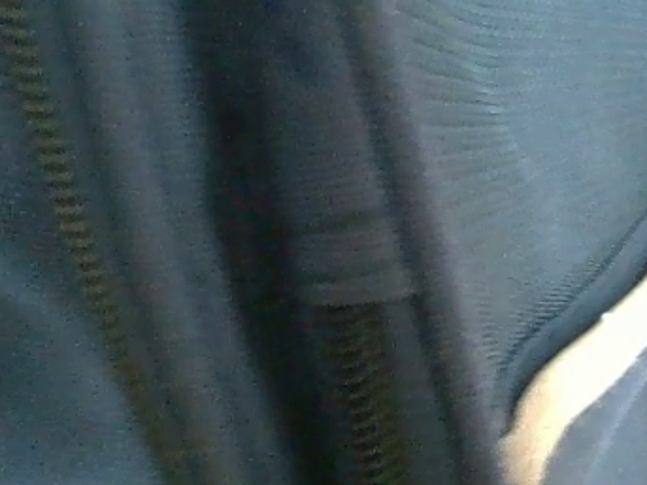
Distance between the zipper near [366, 387] and the surface at [91, 87] please
[centimetres] Roughly is fine. Answer in JSON.

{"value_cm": 5}

distance camera the surface at [127, 6]
[centimetres] Roughly is fine. Answer in JSON.

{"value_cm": 7}

Compute the depth of the surface at [429, 393] in camera coordinates. [centimetres] Roughly is fine. Answer in JSON.

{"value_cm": 9}

What distance separates the zipper near [366, 387] from the camera in centimetres? Roughly is fine. Answer in JSON.

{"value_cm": 9}

Estimate the distance between the camera and the surface at [204, 208]. [centimetres] Roughly is fine. Answer in JSON.

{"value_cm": 8}

How far is the surface at [474, 351] from where the picture was taken in centimetres? Roughly is fine. Answer in JSON.

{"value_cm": 9}

Measure the surface at [127, 6] to the surface at [429, 393], straight line. [centimetres] Roughly is fine. Answer in JSON.

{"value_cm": 5}

Is the surface at [91, 87] out past 14cm from the camera? Answer in JSON.

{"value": false}

